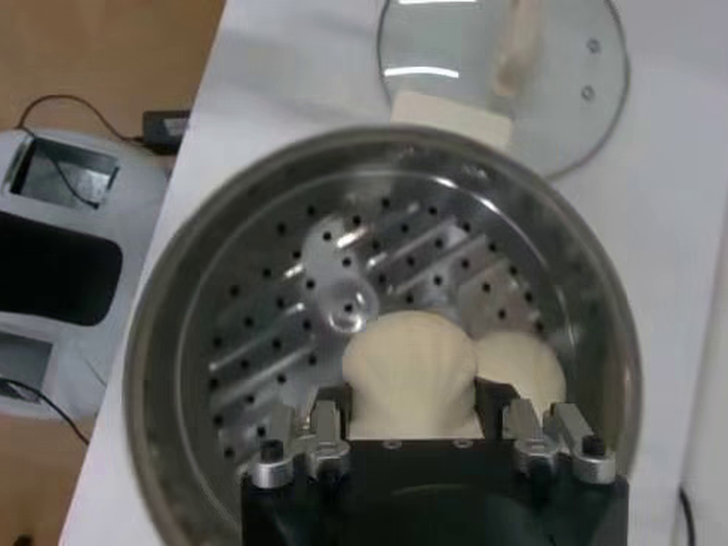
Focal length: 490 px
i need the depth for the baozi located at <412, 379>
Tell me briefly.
Roughly 222 millimeters from the viewpoint.

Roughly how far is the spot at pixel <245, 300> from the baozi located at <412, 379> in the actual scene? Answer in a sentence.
The distance is about 166 millimeters.

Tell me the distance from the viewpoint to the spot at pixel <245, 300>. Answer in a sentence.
I'd say 347 millimeters.

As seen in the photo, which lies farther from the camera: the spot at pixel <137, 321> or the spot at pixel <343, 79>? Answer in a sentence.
The spot at pixel <343, 79> is the farther one.

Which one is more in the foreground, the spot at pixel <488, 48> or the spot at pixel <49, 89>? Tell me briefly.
the spot at pixel <488, 48>

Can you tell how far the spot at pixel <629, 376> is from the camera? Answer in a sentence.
The depth is 284 millimeters.

